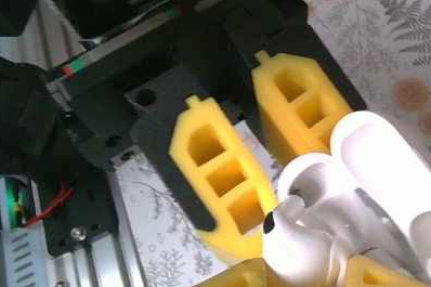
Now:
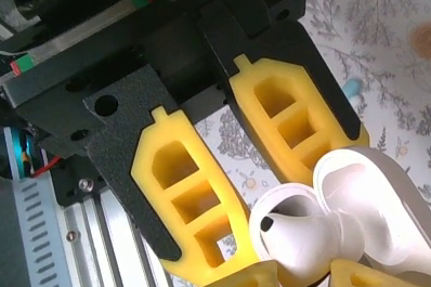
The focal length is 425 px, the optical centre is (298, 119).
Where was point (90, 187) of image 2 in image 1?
[82, 236]
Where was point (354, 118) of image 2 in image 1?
moved
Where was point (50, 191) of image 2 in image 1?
[41, 240]
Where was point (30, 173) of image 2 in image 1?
[22, 223]
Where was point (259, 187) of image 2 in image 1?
hidden
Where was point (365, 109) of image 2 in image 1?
hidden
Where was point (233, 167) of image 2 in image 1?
hidden
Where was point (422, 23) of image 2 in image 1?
[403, 78]
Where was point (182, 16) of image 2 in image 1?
moved
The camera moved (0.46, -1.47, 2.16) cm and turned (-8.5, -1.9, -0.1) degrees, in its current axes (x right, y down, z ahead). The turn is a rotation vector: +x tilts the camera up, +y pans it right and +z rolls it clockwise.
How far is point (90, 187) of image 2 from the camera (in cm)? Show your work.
In image 1: (82, 236)
Lens distortion: small
Without the rotation = (82, 236) rotated by (8.5, 1.9, 0.1) degrees = (105, 169)
Shift in y = 169 - 187 = -18 px
Pixels from centre = 169 - 119 = 50 px
Depth = (focal length * move down - pixels from centre * move ahead) / shift = (425 * (-1.47) - 50 * 2.16) / (-18) = (-624.75 - 108) / (-18) = -732.75 / (-18) = 40.7 cm
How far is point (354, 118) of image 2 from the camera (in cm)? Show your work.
In image 1: it moved, so can't triangulate
Depth by eye: about 11.9 cm
